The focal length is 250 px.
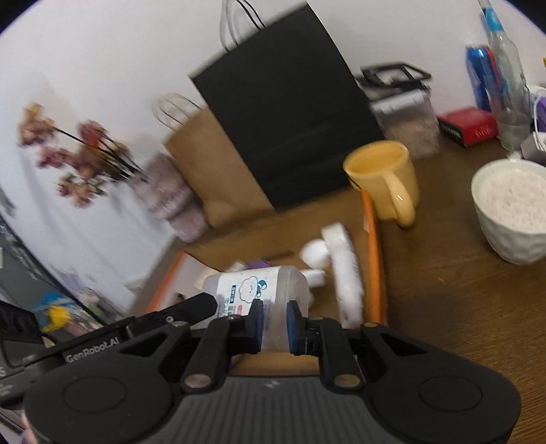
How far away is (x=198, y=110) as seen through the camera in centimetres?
46.8

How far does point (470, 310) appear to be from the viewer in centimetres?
18.2

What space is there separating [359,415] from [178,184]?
0.651 metres

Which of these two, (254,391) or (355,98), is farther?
(355,98)

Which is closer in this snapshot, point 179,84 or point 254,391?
point 254,391

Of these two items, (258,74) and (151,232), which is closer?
(258,74)

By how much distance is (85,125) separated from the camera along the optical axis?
1.258 ft

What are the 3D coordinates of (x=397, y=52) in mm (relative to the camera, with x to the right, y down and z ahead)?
(235, -368, 334)

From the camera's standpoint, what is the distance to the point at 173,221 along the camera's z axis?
25.33 inches

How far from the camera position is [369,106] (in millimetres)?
340

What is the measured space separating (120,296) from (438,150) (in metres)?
1.802

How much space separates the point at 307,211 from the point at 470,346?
0.834 ft

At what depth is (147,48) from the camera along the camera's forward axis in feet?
1.328

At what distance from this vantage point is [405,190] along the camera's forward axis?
0.262 m

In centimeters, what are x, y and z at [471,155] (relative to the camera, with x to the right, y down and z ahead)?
(33.6, -15.4, 31.4)

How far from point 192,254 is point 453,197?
17.41 inches

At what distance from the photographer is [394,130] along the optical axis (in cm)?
36.7

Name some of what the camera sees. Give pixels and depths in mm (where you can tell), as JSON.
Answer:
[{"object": "red box", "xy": [469, 125], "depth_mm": 307}, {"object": "white bowl", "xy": [511, 208]}, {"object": "yellow mug", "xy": [385, 178], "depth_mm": 282}]
